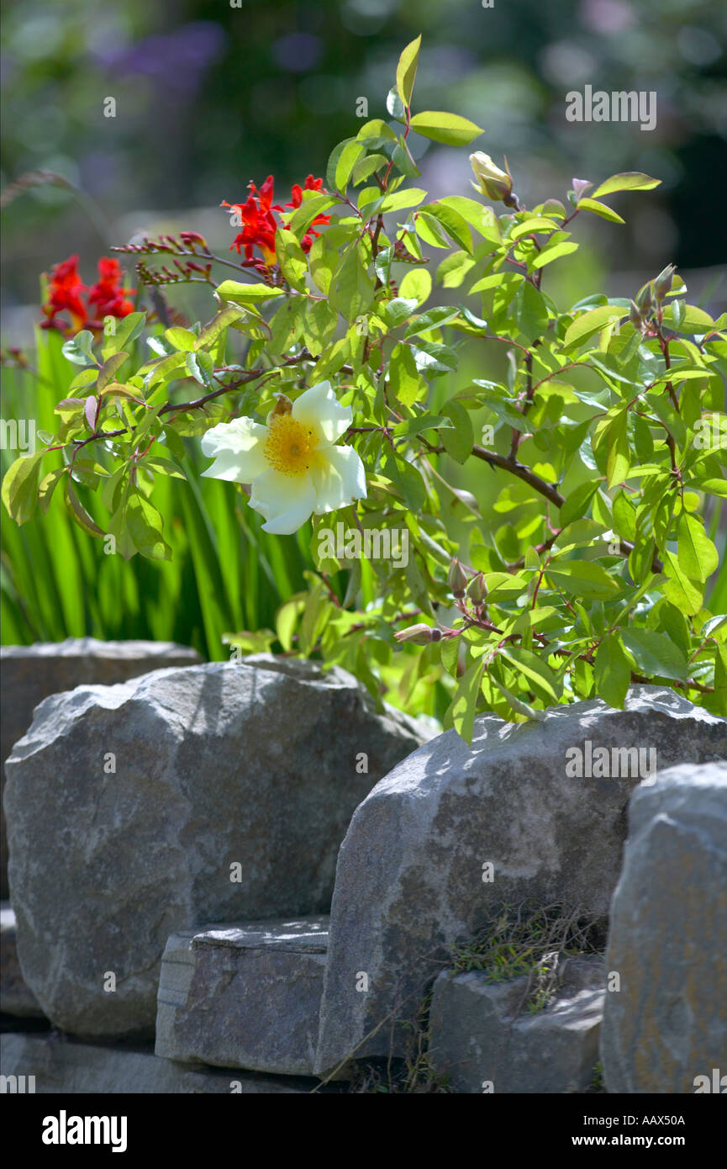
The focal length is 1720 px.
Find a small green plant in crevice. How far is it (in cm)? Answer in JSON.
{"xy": [531, 947], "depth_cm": 97.1}
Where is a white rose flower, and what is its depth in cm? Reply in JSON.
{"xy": [290, 459], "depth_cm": 100.6}
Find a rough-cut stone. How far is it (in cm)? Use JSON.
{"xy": [513, 1036], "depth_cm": 94.4}
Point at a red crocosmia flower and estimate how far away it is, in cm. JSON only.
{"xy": [266, 221], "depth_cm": 108.9}
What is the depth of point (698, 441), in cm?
101.6
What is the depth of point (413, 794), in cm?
101.4
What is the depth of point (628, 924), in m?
0.85
